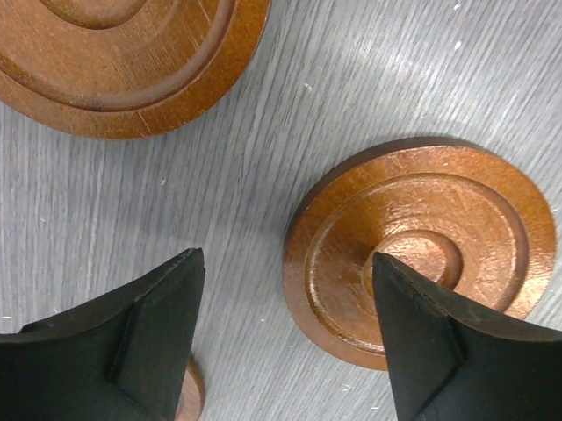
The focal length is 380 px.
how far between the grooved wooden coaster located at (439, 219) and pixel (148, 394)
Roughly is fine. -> 11 centimetres.
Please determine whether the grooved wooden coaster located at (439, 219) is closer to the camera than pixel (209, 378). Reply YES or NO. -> YES.
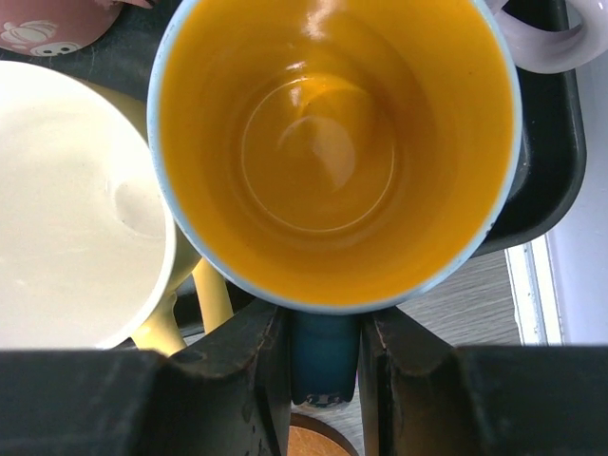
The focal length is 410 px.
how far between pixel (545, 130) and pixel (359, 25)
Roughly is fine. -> 13 centimetres.
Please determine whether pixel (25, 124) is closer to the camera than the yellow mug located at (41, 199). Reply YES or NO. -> YES.
